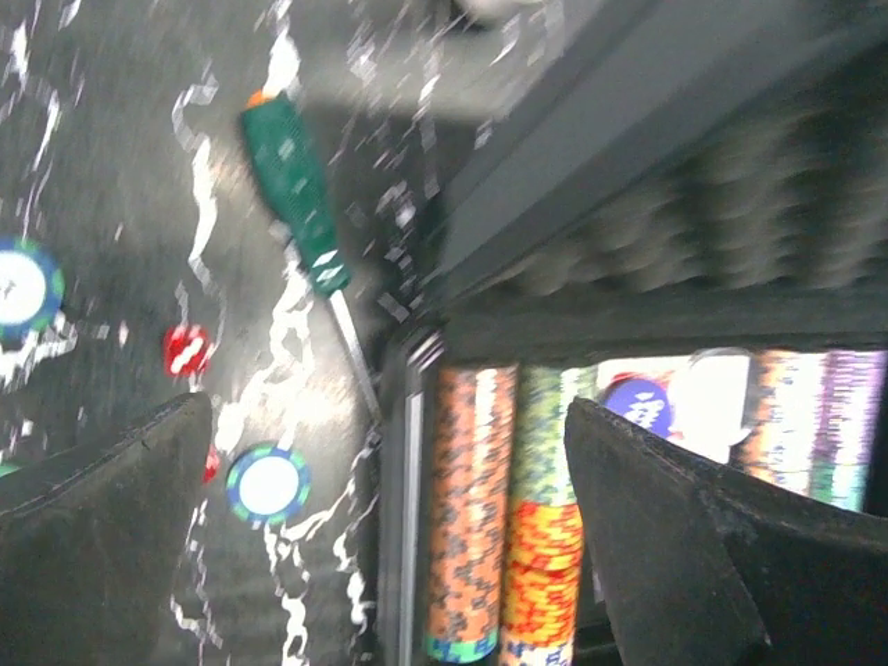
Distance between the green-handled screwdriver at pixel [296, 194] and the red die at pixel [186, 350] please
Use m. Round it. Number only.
0.09
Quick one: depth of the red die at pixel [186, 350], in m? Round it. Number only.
0.27
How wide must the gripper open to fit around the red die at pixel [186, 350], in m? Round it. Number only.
0.02
